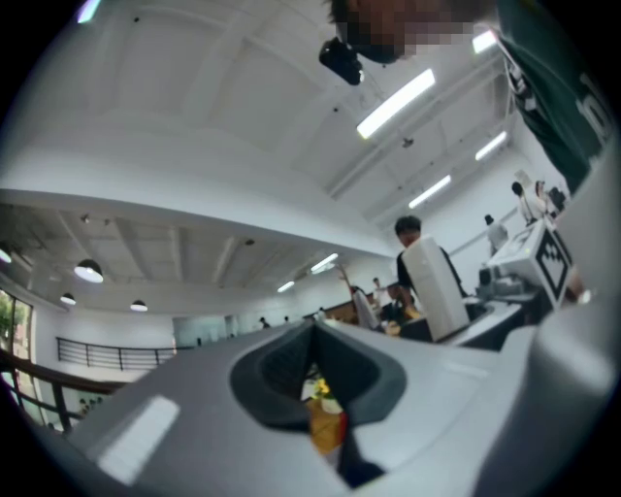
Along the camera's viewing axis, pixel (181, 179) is 1.07 meters out.
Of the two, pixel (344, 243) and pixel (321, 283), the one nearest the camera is pixel (344, 243).
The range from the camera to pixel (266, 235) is 1.60 meters.
